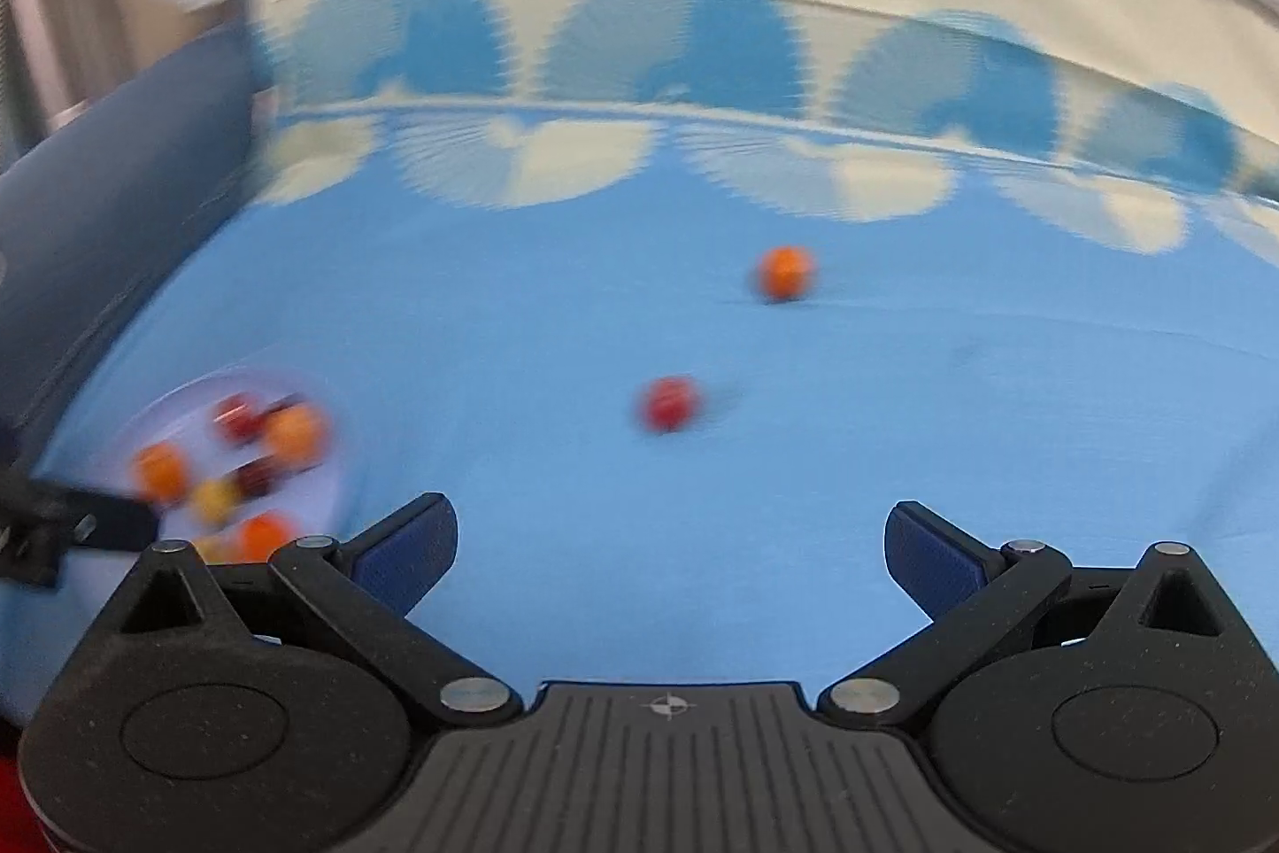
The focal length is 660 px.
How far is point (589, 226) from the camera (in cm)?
52.4
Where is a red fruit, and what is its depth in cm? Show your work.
Location: (669, 403)
Edge pixels: (643, 404), (698, 404)
Size in the image = 698 − 643 = 55 px
Actual size ≈ 3.1 cm
Depth = focal length × actual size / size in the image = 660 × 3.1 / 55 = 37.2 cm
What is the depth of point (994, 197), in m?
0.566
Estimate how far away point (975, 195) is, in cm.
56.7
